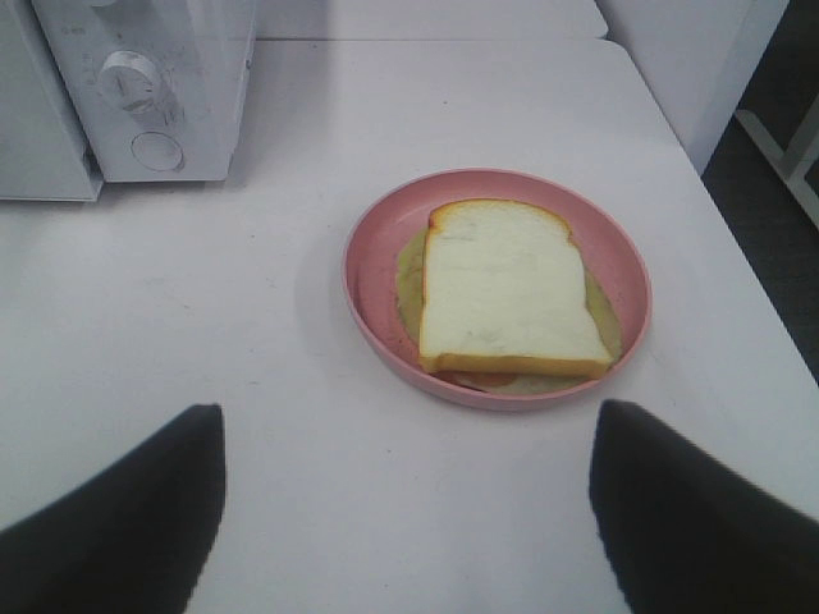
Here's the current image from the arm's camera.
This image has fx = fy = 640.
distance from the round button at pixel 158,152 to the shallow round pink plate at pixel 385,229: 7 inches
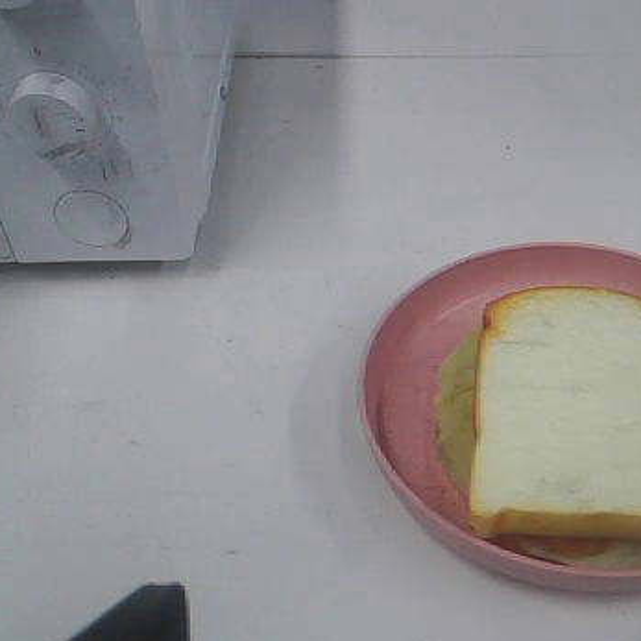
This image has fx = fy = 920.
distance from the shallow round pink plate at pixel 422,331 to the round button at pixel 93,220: 7 inches
